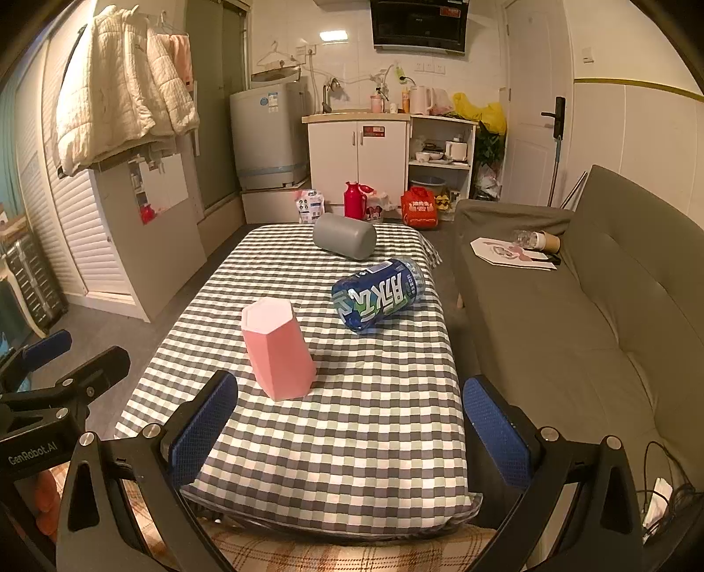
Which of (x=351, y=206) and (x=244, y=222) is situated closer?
(x=351, y=206)

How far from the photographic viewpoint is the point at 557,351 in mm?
545

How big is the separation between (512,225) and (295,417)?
1.102 metres

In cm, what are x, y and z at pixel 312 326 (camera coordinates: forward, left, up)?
(36.0, 5.4, -4.1)

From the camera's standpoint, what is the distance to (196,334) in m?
0.346

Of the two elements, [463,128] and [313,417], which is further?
[463,128]

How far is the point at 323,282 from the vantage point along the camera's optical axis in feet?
1.448

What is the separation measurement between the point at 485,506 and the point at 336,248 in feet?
2.237

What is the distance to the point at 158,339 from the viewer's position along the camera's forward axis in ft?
3.340

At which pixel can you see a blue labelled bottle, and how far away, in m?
(378,293), 0.321 m

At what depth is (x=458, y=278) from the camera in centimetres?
99.4

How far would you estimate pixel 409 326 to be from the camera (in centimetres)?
35.2

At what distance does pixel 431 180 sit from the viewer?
6.337 feet

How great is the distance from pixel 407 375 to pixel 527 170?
184.5cm

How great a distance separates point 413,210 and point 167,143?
156.8 cm

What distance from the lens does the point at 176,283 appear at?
51.41 inches

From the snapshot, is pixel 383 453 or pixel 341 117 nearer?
pixel 383 453

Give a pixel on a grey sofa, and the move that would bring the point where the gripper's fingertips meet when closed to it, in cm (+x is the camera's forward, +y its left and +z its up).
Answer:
(572,317), offset (50.8, -68.1, -3.1)

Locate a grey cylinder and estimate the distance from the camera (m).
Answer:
(346, 235), 0.463 m

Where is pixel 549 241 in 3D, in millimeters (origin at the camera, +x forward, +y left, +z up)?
(900, -825, 226)
